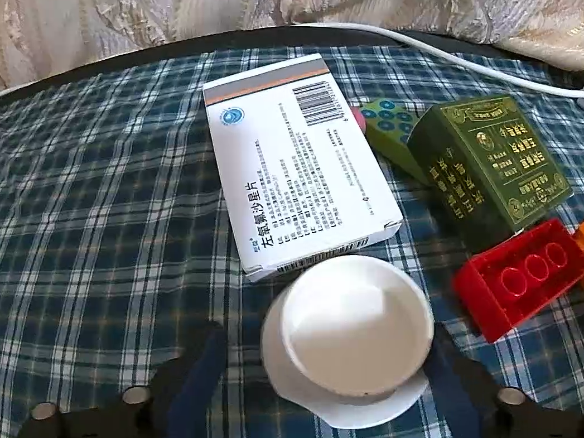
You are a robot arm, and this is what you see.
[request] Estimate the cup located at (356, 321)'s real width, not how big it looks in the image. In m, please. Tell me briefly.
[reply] Something like 0.049 metres.
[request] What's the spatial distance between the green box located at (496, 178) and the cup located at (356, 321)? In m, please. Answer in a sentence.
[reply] That's roughly 0.083 metres.
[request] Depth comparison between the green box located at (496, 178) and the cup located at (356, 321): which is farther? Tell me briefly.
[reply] The green box.
